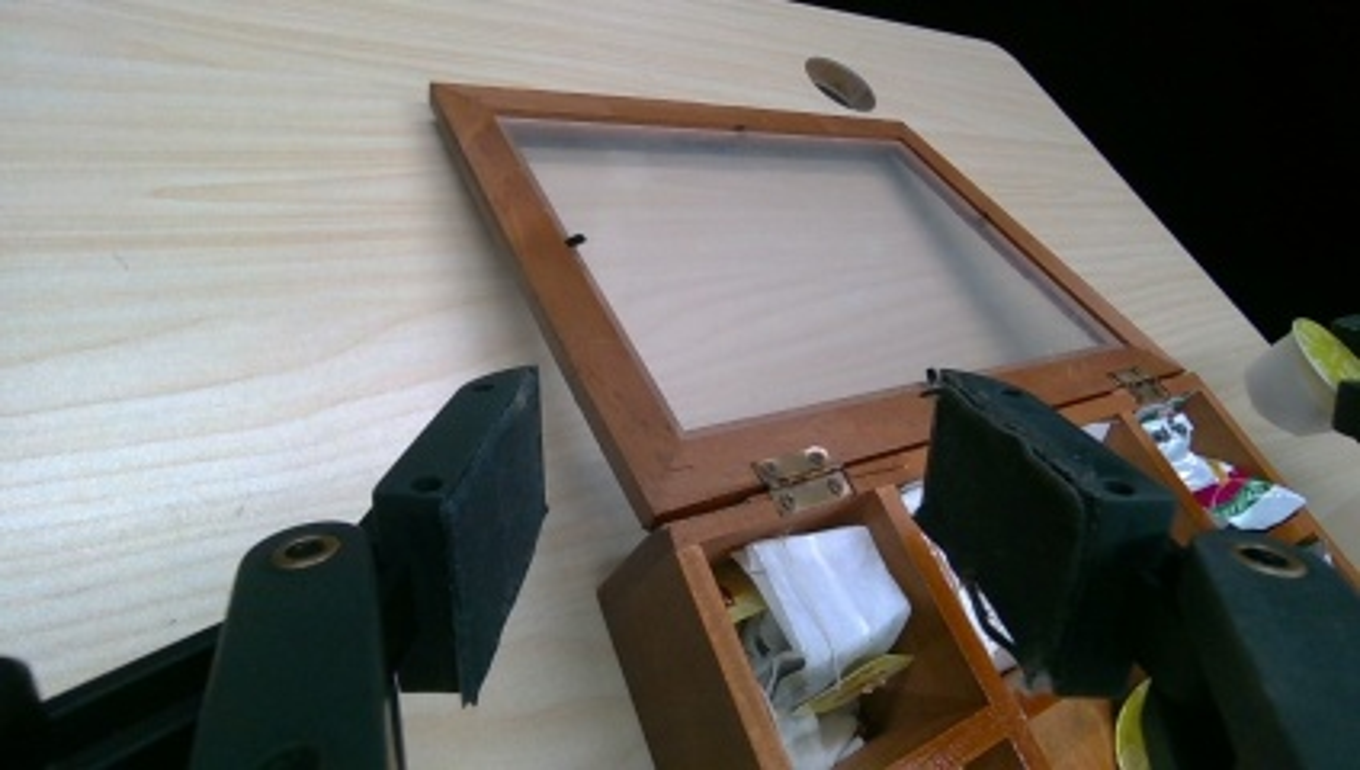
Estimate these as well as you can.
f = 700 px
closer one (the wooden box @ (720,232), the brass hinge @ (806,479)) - The brass hinge
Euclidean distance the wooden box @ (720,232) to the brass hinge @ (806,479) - 15 centimeters
